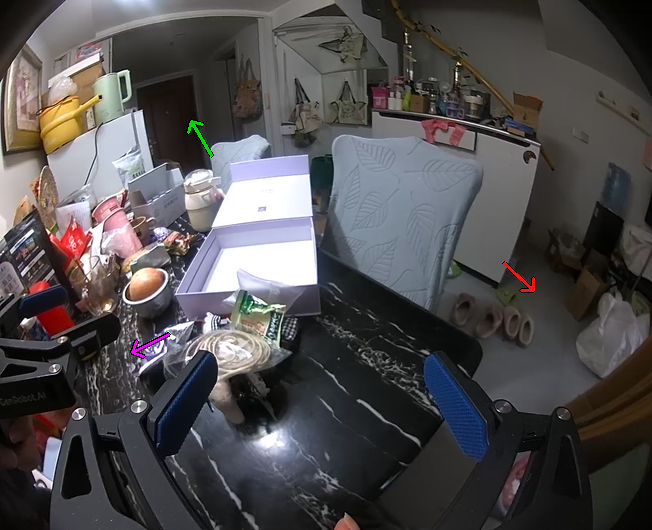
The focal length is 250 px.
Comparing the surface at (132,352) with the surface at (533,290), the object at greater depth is the surface at (533,290).
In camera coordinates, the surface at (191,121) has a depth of 2.93 metres.
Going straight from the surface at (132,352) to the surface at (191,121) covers 4.01 metres.
